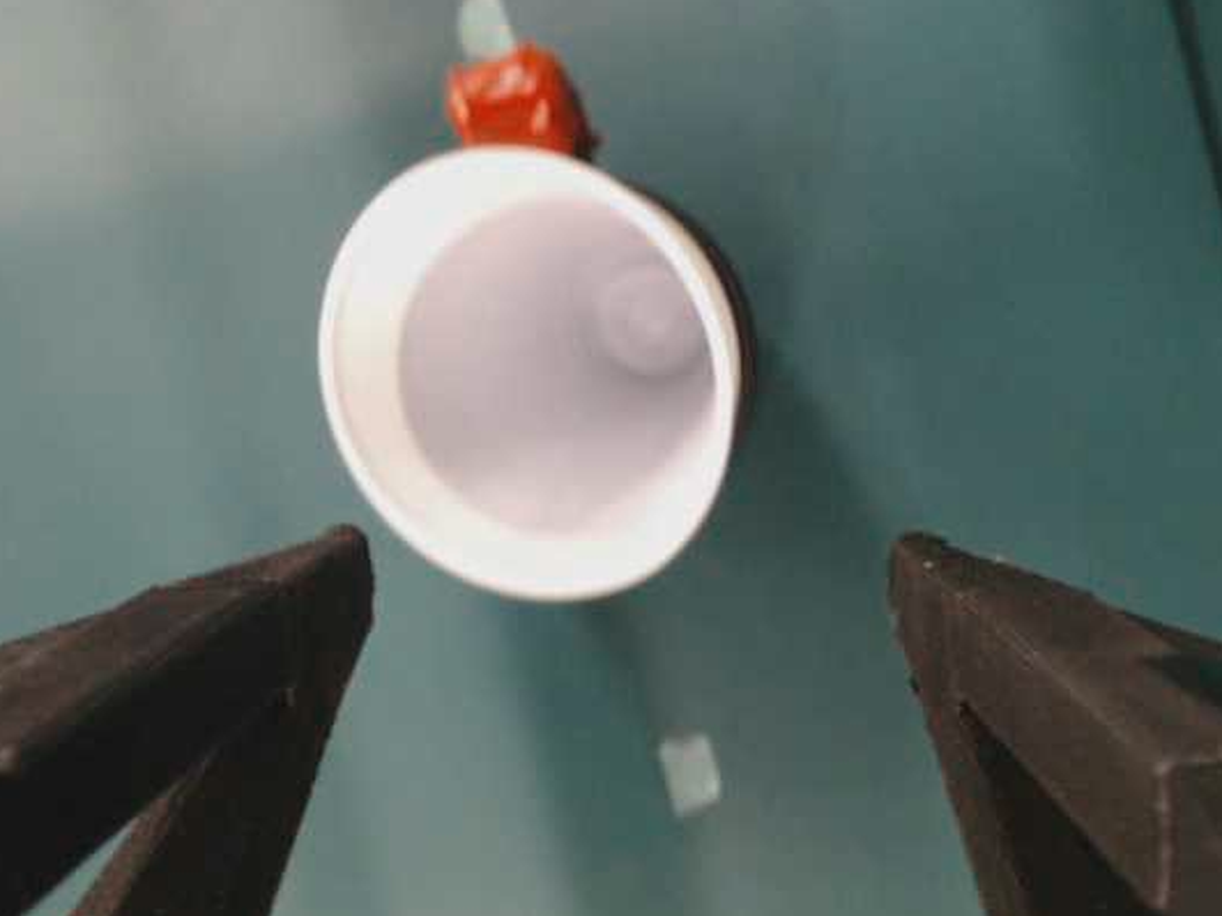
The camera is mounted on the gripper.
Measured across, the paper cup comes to 8 cm.
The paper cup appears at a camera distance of 30 cm.
